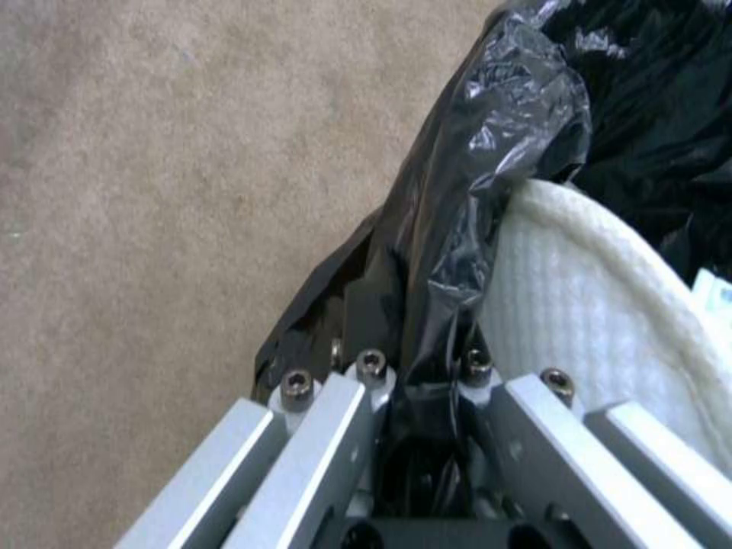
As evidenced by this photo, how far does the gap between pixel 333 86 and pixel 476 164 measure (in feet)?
1.94

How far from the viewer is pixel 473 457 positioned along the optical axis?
9.7 centimetres

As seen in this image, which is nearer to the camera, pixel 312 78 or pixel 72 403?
pixel 72 403

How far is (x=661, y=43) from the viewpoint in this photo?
150mm

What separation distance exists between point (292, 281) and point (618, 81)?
40.9 centimetres

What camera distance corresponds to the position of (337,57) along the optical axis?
2.212 ft

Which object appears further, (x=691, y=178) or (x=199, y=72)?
(x=199, y=72)

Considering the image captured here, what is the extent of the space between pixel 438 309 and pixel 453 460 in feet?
0.10

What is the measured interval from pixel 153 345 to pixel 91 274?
9.5 centimetres

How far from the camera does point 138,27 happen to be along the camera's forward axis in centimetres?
54.9

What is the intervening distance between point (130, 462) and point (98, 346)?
0.332ft

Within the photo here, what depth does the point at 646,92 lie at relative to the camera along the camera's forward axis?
0.16 m

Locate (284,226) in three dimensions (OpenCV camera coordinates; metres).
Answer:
(-0.115, -0.049, 0.528)

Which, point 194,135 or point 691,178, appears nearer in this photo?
point 691,178

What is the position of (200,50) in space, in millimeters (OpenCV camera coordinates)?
(-255, -257, 575)

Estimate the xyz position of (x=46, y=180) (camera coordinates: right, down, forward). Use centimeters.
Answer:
(-37.7, -8.2, 44.0)

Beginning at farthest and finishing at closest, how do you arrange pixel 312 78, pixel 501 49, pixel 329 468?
1. pixel 312 78
2. pixel 501 49
3. pixel 329 468

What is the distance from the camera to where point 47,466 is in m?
0.36

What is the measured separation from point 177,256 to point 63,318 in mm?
123

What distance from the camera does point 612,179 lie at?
177 millimetres

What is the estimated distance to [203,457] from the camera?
72 millimetres

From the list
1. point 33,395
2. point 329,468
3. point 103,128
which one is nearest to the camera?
point 329,468

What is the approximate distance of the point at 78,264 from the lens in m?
0.42
